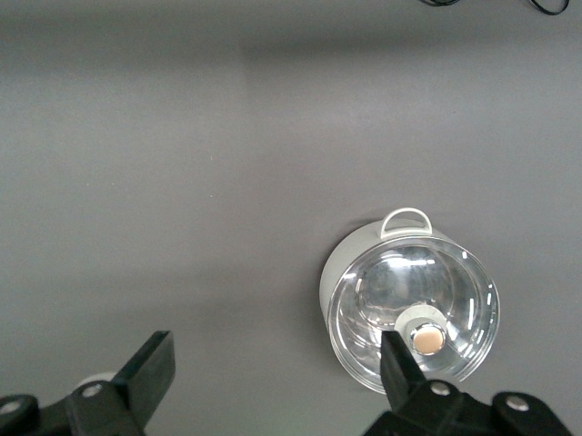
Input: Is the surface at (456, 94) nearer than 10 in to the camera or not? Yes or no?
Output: no
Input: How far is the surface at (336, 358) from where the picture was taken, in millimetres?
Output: 643 mm or so.
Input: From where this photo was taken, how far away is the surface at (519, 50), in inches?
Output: Estimated at 21.9 in.
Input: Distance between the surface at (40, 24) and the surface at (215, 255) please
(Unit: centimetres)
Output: Looks like 45.5 cm.
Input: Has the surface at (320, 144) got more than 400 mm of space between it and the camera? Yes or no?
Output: yes
